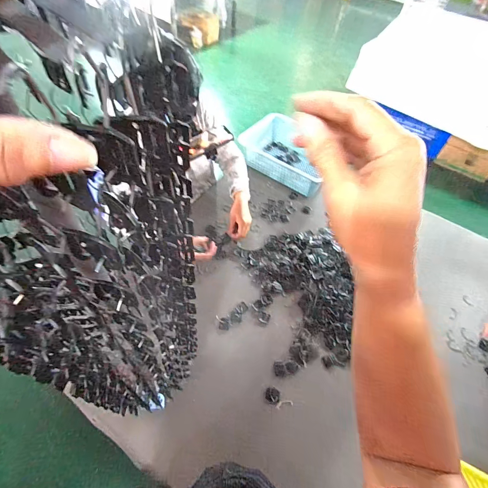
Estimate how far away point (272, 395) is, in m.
0.701
